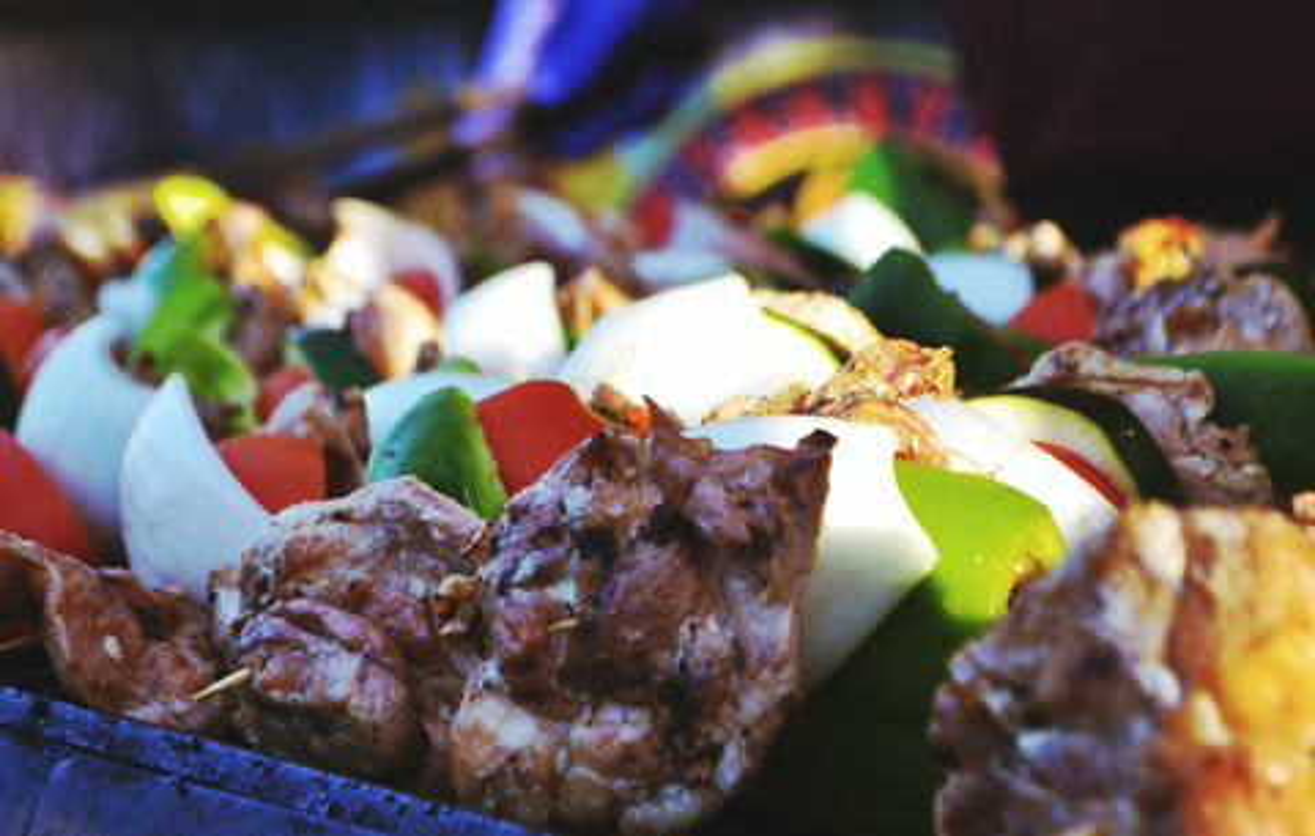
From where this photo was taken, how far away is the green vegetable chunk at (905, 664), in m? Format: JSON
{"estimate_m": 0.300}
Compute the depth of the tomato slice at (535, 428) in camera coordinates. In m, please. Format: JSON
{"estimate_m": 0.355}
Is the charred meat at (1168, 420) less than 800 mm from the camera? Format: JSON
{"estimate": true}
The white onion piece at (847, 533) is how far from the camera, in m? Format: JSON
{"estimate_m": 0.299}
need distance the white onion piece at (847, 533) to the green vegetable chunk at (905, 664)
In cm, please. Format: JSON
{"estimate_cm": 2.1}
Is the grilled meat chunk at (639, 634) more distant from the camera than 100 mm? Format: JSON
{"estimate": true}
